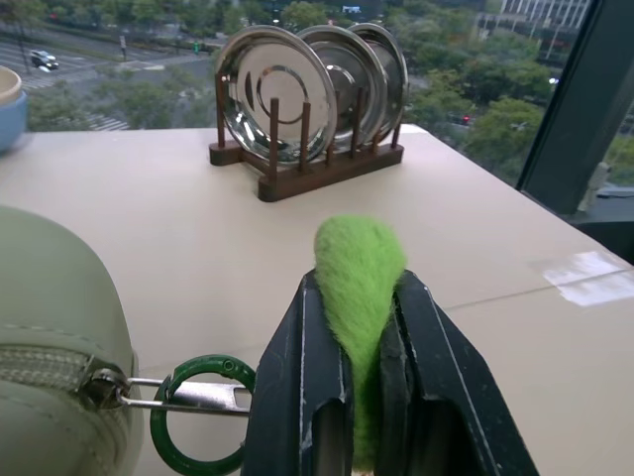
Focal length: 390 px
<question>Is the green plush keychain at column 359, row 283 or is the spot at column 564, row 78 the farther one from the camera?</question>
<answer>the spot at column 564, row 78</answer>
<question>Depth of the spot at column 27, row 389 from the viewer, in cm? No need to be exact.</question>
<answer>8 centimetres</answer>
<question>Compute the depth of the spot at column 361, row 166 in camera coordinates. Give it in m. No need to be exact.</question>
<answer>0.46 metres</answer>
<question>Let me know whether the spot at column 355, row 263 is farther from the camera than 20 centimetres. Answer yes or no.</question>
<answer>no</answer>
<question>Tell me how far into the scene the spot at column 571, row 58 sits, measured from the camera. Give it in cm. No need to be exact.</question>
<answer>99 centimetres</answer>
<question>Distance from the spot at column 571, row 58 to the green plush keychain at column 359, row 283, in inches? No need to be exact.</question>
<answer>48 inches</answer>
